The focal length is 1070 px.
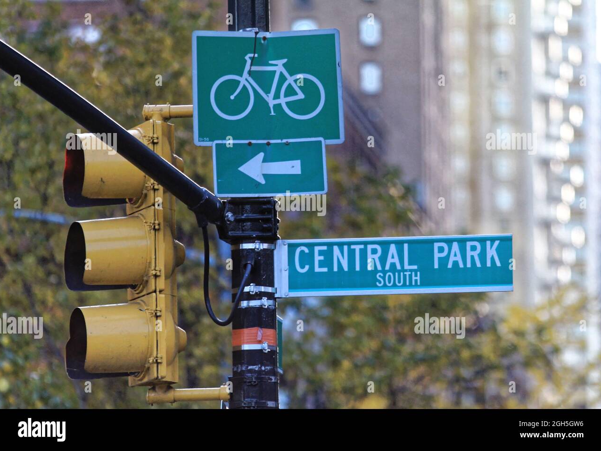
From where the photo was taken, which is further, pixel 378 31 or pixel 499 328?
pixel 378 31

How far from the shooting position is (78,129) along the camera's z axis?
16.0m

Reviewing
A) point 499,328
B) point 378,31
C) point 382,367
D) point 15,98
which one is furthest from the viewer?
point 378,31

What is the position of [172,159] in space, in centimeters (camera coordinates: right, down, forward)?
(-73, -38, 613)

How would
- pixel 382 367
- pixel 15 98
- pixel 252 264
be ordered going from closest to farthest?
pixel 252 264 < pixel 15 98 < pixel 382 367

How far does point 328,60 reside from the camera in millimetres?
6215

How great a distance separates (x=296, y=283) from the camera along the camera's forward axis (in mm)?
6035

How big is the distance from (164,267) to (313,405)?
1346cm

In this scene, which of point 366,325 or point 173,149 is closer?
point 173,149

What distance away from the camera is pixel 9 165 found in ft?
49.9

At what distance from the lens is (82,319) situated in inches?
222

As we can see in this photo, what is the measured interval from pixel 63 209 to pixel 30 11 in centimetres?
298

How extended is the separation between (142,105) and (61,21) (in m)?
2.07

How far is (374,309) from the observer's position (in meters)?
18.4

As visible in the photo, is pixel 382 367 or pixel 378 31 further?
pixel 378 31

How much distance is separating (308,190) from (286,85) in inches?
24.8

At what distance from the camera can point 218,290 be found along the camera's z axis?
16.2 metres

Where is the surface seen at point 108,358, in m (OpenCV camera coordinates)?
(-0.99, 0.69, 5.54)

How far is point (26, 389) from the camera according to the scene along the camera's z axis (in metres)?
12.7

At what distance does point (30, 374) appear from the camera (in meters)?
13.4

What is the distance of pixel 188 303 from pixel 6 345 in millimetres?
3662

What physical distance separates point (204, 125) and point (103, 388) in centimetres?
1054

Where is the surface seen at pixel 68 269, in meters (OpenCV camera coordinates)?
(-1.28, 0.24, 5.92)
